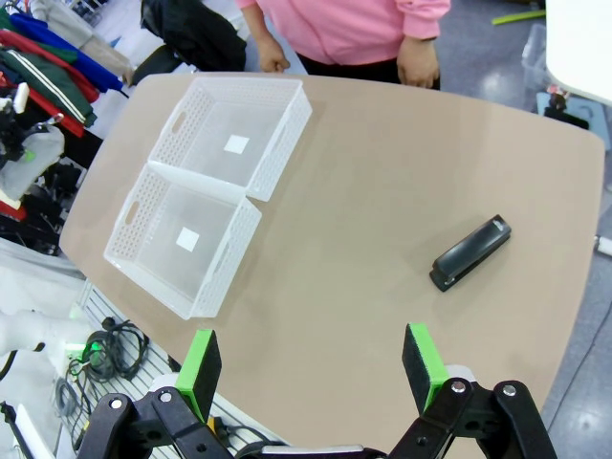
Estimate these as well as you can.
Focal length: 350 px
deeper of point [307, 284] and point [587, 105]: Point [587, 105]
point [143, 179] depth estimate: 65.2 centimeters
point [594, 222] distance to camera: 35.9 centimeters
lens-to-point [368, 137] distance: 54.4 centimeters
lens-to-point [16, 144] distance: 55.4 centimeters
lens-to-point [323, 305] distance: 48.9 centimeters
